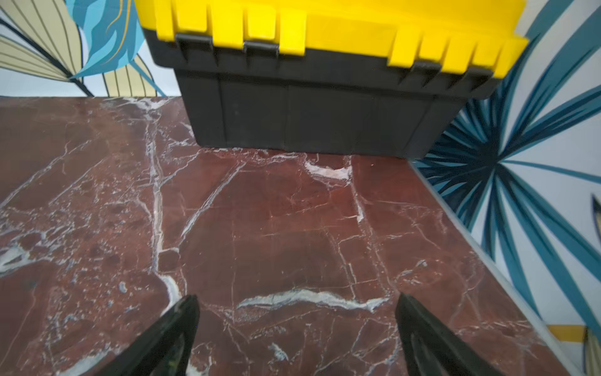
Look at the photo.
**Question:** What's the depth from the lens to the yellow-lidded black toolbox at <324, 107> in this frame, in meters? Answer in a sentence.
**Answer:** Seen from the camera, the yellow-lidded black toolbox at <324, 107> lies at a depth of 0.243 meters.

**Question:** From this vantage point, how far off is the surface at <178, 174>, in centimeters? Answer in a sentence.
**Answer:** From the viewpoint of this photo, the surface at <178, 174> is 25.3 centimeters away.

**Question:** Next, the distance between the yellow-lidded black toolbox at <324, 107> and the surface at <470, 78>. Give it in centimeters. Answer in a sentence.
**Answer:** The Euclidean distance from the yellow-lidded black toolbox at <324, 107> to the surface at <470, 78> measures 14.6 centimeters.

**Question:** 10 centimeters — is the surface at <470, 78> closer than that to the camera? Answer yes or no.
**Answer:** no

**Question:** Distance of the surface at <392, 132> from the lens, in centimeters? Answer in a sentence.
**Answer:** The surface at <392, 132> lies at roughly 27.6 centimeters from the camera.

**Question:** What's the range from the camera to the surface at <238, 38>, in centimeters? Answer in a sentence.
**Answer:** The camera is separated from the surface at <238, 38> by 17.5 centimeters.

